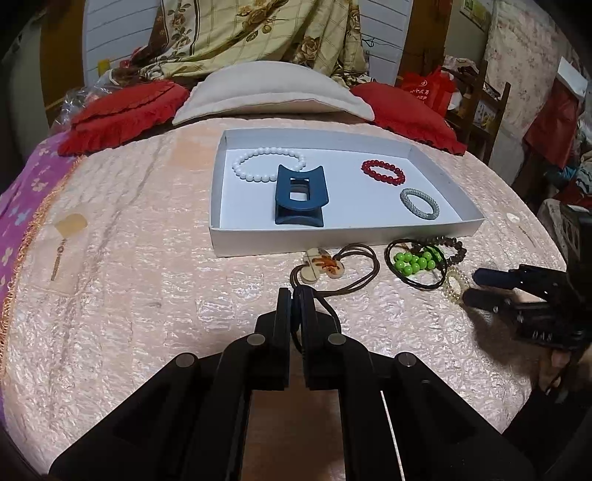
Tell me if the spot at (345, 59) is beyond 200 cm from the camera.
no
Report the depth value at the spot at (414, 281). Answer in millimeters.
185
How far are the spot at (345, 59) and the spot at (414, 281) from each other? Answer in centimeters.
110.9
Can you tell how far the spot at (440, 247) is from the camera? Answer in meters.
0.226
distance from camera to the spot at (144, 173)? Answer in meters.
0.258
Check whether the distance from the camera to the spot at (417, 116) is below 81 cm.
yes
